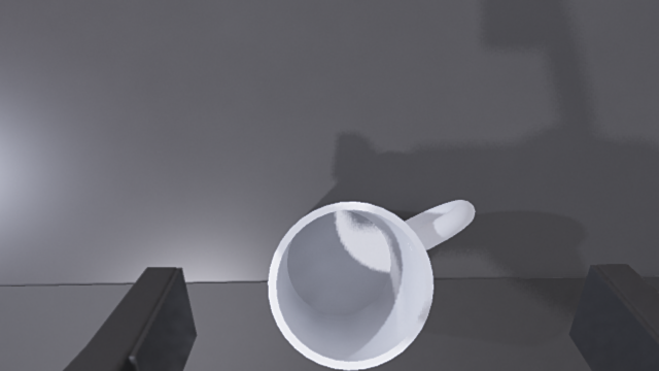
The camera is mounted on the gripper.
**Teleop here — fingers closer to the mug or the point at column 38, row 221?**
mug

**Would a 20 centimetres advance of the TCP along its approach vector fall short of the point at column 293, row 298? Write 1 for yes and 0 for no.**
0

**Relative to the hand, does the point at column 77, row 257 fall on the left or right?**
left

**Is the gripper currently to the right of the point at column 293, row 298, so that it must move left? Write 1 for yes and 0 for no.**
1

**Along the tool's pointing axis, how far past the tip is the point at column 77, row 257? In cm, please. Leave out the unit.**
12.0

